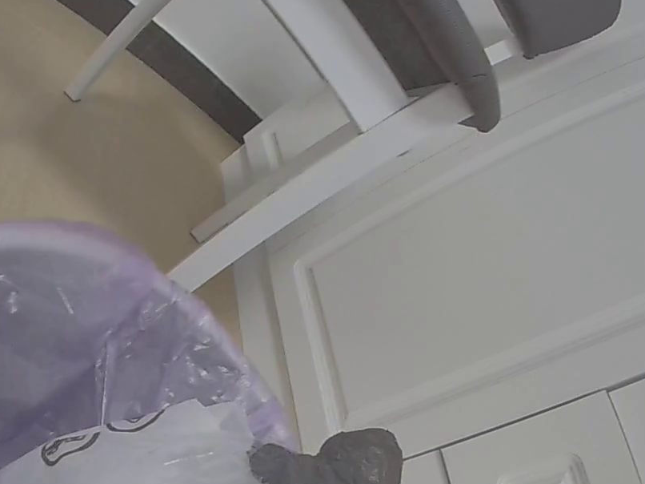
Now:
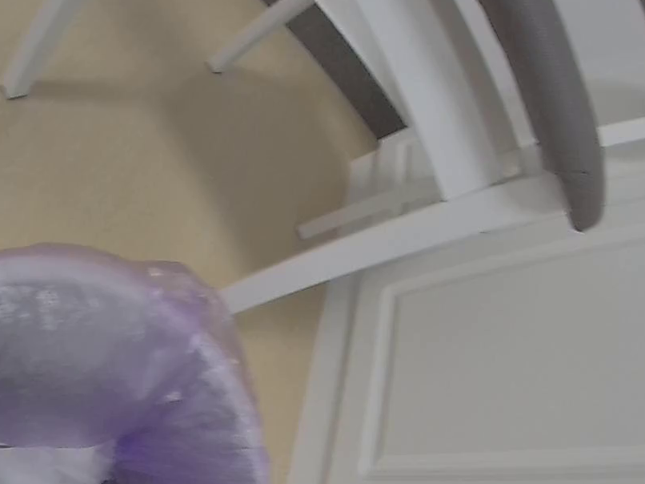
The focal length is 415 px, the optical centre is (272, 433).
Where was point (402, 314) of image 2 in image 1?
[319, 281]
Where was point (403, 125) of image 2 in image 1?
[263, 113]
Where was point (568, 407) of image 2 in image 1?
[505, 308]
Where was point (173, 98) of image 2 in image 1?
[43, 131]
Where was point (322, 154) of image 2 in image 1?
[193, 161]
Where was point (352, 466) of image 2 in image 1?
[321, 435]
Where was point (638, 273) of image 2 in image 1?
[524, 177]
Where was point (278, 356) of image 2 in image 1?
hidden
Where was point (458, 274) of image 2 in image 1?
[360, 229]
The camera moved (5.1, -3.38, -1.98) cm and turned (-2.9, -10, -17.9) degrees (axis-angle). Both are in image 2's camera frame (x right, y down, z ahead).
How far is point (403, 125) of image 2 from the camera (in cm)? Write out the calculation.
Same point in image 1: (263, 113)
Lens distortion: too large to triangulate
Depth ≈ 90.5 cm
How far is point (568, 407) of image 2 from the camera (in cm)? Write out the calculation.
Same point in image 1: (505, 308)
Lens distortion: too large to triangulate
Depth ≈ 37.4 cm
